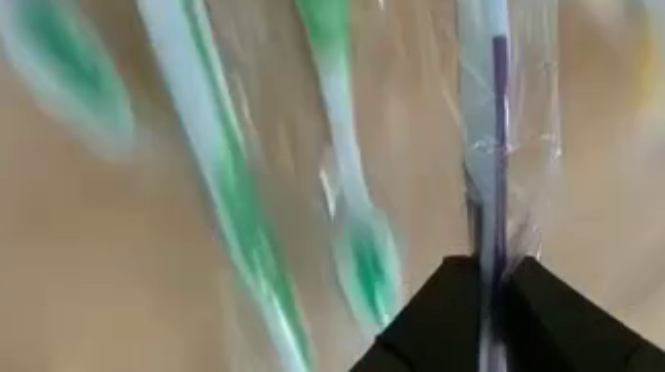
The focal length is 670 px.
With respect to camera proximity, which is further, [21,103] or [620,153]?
[620,153]

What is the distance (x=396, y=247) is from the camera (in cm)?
16.5

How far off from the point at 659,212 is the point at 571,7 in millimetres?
68

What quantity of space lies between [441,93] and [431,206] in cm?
2.8

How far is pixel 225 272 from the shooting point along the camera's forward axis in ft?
0.516

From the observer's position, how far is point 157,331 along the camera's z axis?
6.22 inches

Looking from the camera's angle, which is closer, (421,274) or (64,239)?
(64,239)

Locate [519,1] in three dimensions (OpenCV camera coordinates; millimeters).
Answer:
(44, -43, 152)

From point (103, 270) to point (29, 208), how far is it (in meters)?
0.019

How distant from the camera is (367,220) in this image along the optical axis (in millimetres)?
161

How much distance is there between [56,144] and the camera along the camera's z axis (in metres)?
0.142

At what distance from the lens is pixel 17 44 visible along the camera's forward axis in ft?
0.440

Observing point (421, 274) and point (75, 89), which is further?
point (421, 274)

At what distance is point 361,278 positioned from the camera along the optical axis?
0.542ft

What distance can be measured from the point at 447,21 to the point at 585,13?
36 mm

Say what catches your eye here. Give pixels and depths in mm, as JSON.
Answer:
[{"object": "wrapped toothbrush", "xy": [480, 58], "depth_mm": 155}]

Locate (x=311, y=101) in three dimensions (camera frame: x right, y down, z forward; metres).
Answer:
(-0.004, -0.018, 0.149)

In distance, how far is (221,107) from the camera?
145mm
